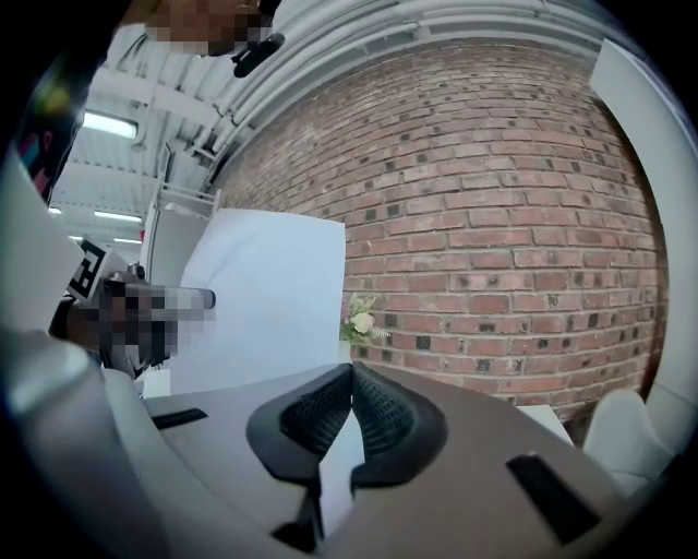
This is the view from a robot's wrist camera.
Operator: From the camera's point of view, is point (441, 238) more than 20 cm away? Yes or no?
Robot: yes
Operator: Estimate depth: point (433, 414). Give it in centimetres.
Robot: Estimated at 5.1 cm.
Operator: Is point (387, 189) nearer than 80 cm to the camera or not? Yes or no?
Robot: yes
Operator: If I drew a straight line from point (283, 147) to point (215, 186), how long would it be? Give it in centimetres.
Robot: Just about 168.1 cm.
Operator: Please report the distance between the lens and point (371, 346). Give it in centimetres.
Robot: The depth is 54.1 cm.
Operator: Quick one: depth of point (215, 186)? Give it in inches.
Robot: 67.6 in from the camera.
